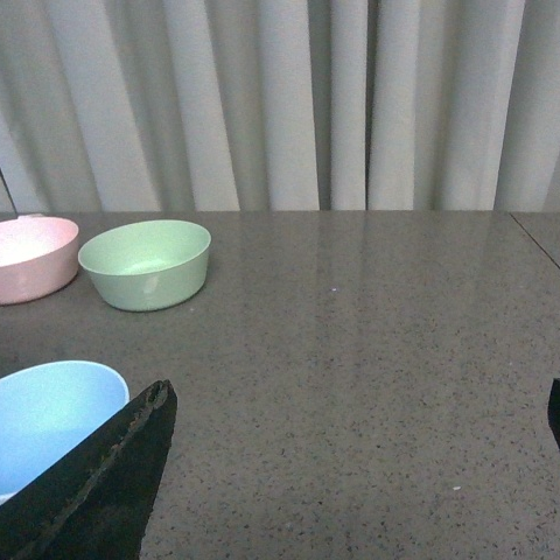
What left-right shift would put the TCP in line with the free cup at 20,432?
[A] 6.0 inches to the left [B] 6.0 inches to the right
A
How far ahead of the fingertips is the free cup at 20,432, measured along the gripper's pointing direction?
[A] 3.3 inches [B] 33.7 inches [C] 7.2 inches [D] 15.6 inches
A
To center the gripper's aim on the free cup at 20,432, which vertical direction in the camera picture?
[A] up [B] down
B
